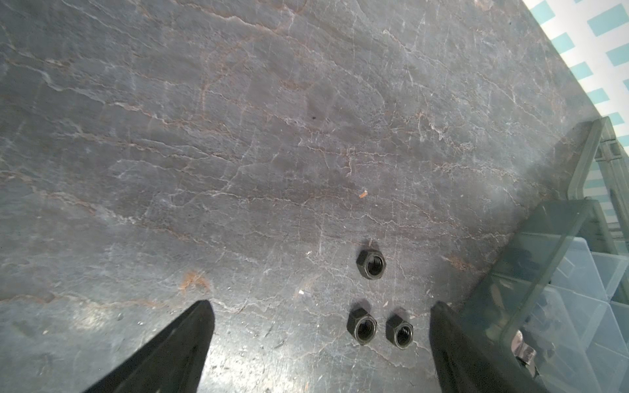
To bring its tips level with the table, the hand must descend 7.3 centimeters.
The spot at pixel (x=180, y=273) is 0.0 centimeters above the table.
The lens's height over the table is 16.4 centimeters.
